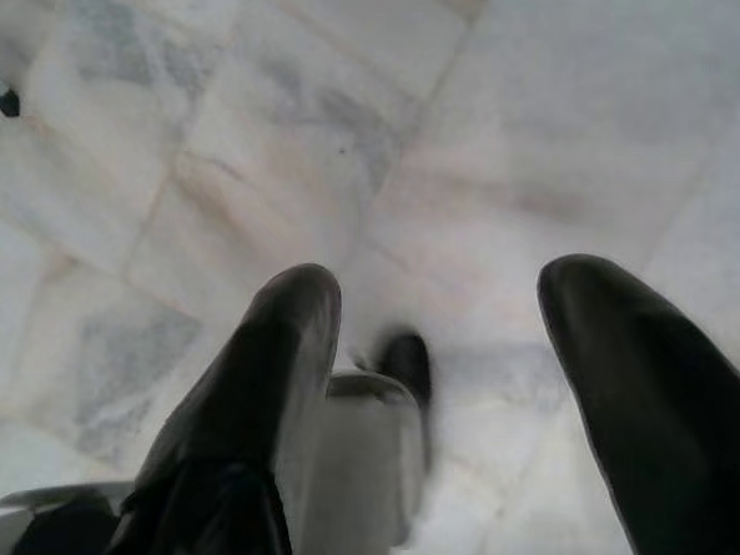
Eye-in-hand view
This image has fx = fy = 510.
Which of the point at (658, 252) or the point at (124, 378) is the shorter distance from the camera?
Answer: The point at (658, 252)
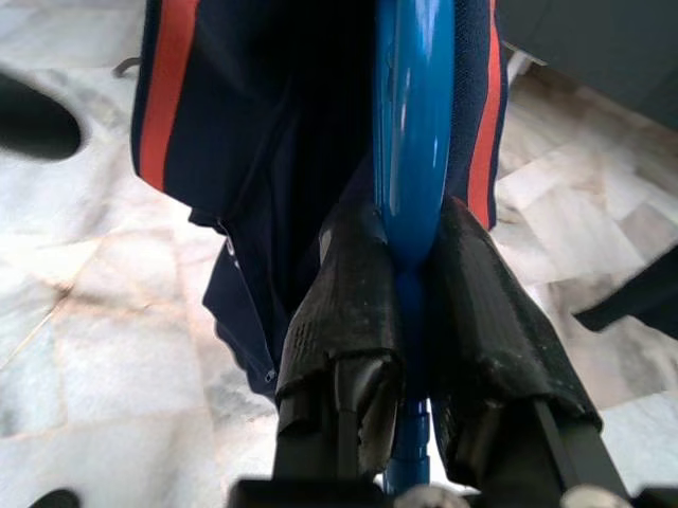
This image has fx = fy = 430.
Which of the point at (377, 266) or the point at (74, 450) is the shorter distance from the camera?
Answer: The point at (377, 266)
